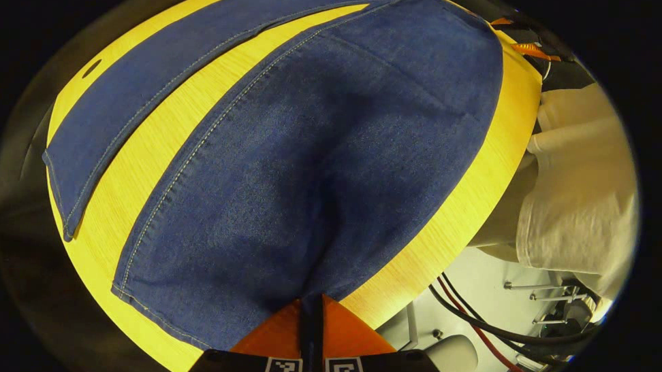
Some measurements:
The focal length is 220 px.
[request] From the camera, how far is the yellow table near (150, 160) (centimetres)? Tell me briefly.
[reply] About 11.7 centimetres from the camera.
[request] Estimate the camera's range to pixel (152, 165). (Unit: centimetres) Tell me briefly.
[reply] I'd estimate 11.7 centimetres.
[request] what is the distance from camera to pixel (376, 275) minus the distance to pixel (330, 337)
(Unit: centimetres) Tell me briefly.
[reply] Just about 4.7 centimetres.
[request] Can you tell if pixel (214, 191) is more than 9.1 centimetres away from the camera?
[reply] Yes
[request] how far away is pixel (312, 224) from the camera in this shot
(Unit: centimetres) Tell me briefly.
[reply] It's 12.1 centimetres away.
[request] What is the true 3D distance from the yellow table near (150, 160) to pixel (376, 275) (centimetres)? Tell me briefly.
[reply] About 18.1 centimetres.
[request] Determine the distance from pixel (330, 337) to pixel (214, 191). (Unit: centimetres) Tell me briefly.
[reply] approx 11.0 centimetres
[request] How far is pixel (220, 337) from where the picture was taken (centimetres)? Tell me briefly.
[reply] Maybe 10.2 centimetres.
